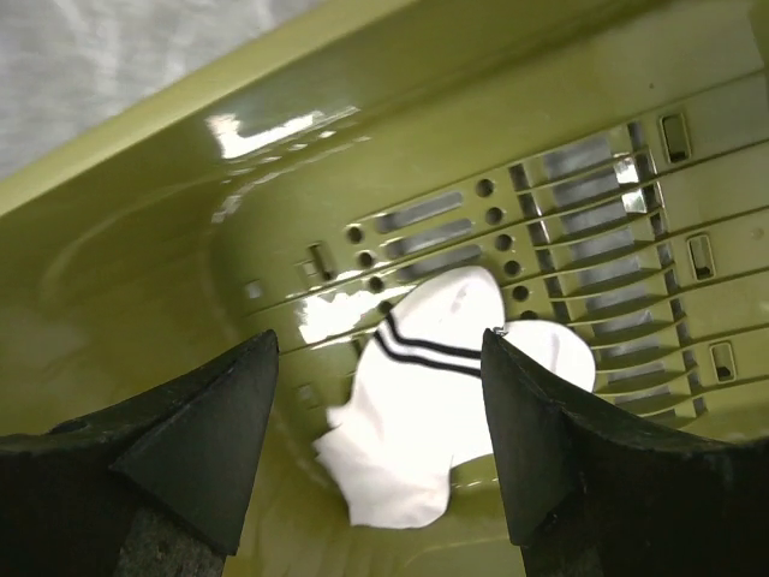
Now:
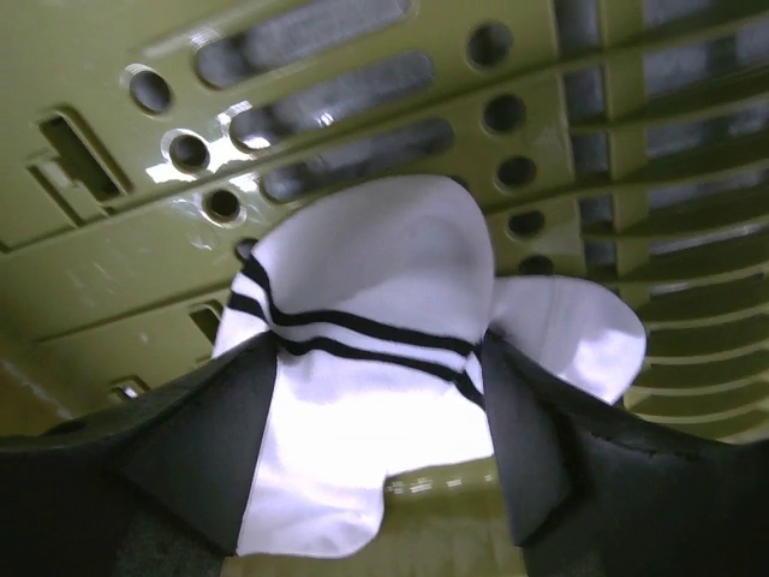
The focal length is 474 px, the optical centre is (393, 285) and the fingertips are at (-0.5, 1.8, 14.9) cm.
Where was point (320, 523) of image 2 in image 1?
[407, 500]
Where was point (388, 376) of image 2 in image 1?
[451, 378]
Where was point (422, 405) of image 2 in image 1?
[470, 400]
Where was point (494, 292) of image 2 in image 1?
[505, 327]
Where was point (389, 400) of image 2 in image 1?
[451, 394]
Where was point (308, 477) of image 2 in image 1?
[401, 461]
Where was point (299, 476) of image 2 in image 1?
[395, 459]
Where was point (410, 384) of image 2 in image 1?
[462, 382]
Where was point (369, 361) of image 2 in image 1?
[442, 369]
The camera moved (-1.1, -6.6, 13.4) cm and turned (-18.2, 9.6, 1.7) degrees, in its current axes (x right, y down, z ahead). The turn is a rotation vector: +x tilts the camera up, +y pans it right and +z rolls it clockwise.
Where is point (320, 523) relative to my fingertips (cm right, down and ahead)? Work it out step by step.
Same point in image 1: (407, 500)
Lens distortion: small
Without the rotation = (407, 500) rotated by (18.2, -9.6, -1.7) degrees = (332, 338)
Disparity in y = 338 - 523 = -185 px
Pixels from centre = 338 - 285 = 53 px
Depth = (focal length * move down - pixels from centre * move ahead) / disparity = (474 * (-6.6) - 53 * 13.4) / (-185) = (-3128.4 - 710.2) / (-185) = -3838.6 / (-185) = 20.7 cm
Right of the camera = (x - centre x) * depth / focal length = (320 - 393) * 20.7 / 474 = -3.2 cm
Down from the camera = (y - centre y) * depth / focal length = (523 - 285) * 20.7 / 474 = 10.4 cm
Offset = (right, down, depth) - fingertips = (-3.2, 10.4, 20.7) - (-0.5, 1.8, 14.9) = (-2.7, 8.6, 5.8) cm
Between the fingers? no
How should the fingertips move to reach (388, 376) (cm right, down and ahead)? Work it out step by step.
Same point in image 1: (451, 378)
Lens distortion: small
Without the rotation = (451, 378) rotated by (18.2, -9.6, -1.7) degrees = (371, 225)
Disparity in y = 225 - 376 = -151 px
Pixels from centre = 225 - 285 = -60 px
Depth = (focal length * move down - pixels from centre * move ahead) / disparity = (474 * (-6.6) - (-60) * 13.4) / (-151) = (-3128.4 - (-804)) / (-151) = -2324.4 / (-151) = 15.4 cm
Right of the camera = (x - centre x) * depth / focal length = (388 - 393) * 15.4 / 474 = -0.2 cm
Down from the camera = (y - centre y) * depth / focal length = (376 - 285) * 15.4 / 474 = 3.0 cm
Offset = (right, down, depth) - fingertips = (-0.2, 3.0, 15.4) - (-0.5, 1.8, 14.9) = (0.3, 1.2, 0.5) cm
Between the fingers? maybe
